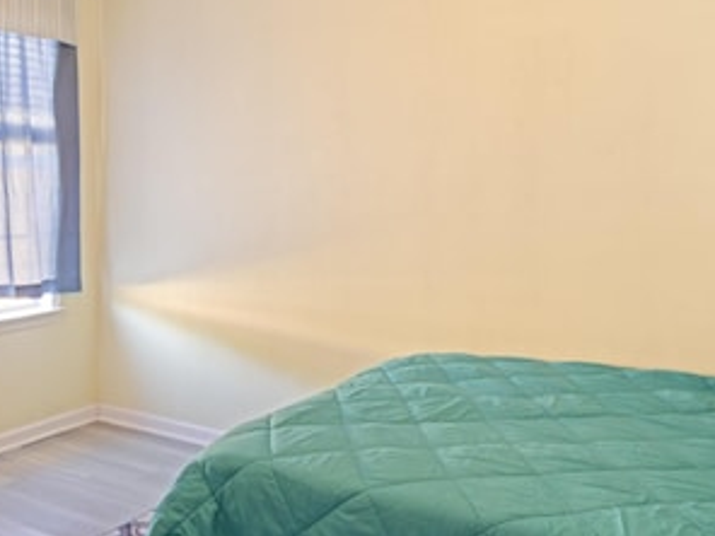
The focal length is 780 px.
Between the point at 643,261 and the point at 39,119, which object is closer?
the point at 643,261

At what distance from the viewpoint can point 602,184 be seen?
2890mm

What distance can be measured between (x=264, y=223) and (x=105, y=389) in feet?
4.53

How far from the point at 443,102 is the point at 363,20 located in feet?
1.67

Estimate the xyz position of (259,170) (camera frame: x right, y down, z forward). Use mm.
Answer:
(-456, -457, 3577)

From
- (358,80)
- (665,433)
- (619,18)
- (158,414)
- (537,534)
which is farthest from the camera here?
(158,414)

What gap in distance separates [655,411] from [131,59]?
2.92 m

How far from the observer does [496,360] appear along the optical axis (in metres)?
2.90

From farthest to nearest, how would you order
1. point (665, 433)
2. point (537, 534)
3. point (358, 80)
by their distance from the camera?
point (358, 80)
point (665, 433)
point (537, 534)

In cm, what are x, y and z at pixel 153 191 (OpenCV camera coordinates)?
(-104, -39, 390)

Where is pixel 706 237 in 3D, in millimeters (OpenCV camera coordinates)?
(1186, -111, 2758)

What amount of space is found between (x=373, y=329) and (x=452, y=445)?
53.8 inches

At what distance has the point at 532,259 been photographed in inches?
120

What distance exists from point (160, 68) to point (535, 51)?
6.13 ft

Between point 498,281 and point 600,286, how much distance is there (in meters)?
0.38

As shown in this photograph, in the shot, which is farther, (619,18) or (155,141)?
(155,141)

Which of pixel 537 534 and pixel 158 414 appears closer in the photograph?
pixel 537 534

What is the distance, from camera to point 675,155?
277 cm

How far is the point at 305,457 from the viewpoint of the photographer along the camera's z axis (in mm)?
1964

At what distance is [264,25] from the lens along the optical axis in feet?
11.4

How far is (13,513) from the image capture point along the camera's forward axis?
3.03 meters

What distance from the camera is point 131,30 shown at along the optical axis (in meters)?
3.87

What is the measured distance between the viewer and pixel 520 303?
3.09 m
